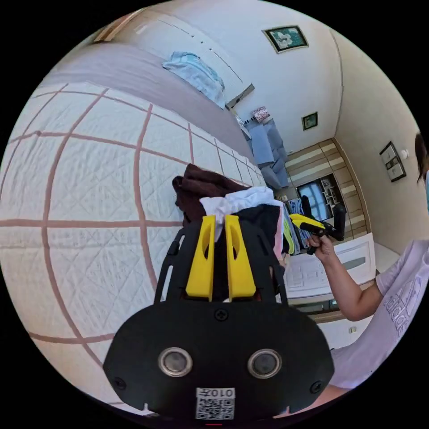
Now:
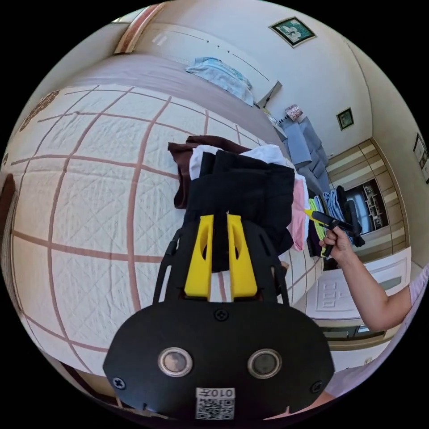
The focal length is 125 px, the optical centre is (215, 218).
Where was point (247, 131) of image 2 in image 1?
[223, 143]
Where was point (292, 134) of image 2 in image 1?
[257, 135]
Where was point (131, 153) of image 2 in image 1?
[126, 204]
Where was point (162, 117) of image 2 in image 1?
[148, 139]
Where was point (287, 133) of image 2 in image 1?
[251, 134]
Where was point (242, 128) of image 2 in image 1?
[219, 141]
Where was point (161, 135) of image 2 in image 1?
[152, 169]
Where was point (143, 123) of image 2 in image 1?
[127, 151]
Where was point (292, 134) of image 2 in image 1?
[256, 135]
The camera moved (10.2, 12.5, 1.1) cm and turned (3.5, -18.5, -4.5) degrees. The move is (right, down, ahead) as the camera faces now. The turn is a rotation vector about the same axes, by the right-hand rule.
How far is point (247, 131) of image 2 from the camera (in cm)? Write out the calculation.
Match in image 1: (223, 143)
Lens distortion: too large to triangulate
Depth by eye ≈ 60.0 cm
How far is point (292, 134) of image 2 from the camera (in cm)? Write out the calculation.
Match in image 1: (256, 135)
Lens distortion: too large to triangulate
Depth by eye ≈ 147.5 cm
